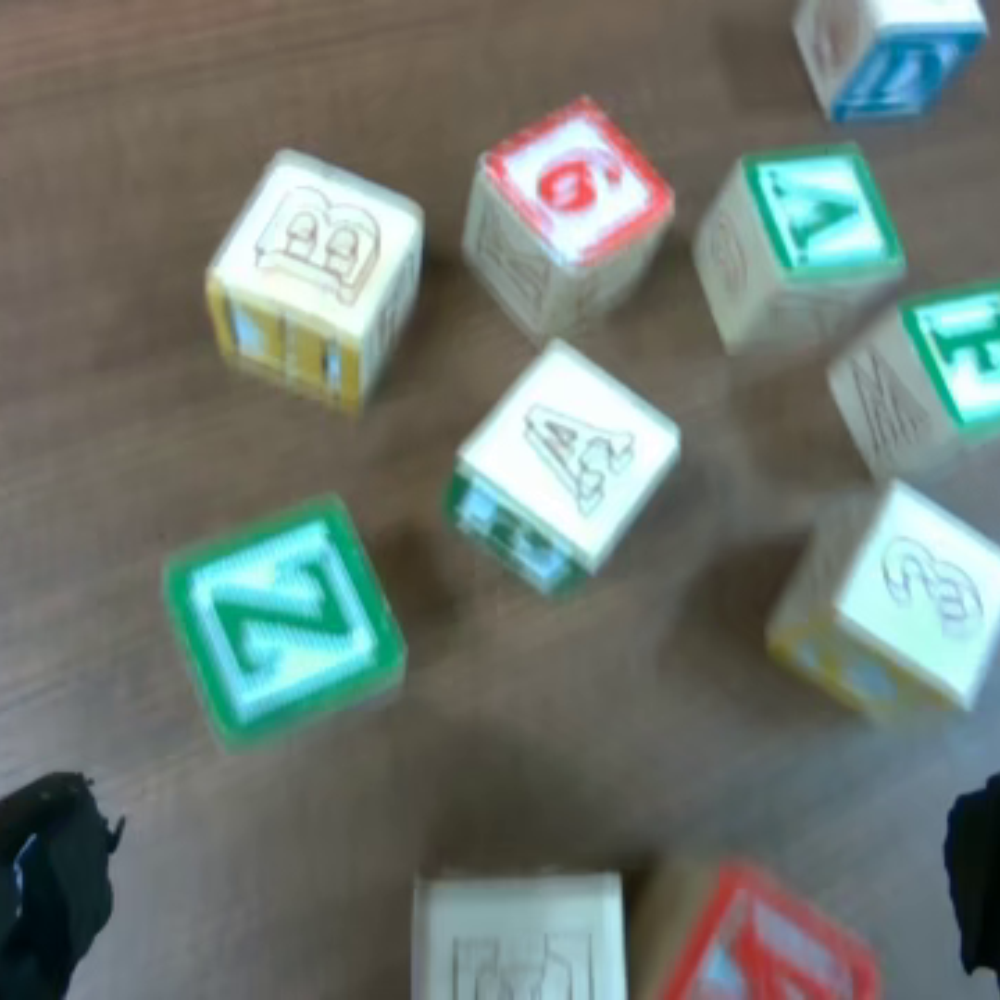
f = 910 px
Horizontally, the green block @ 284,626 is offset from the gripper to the left.
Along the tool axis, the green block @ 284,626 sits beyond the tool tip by 4.6 centimeters.
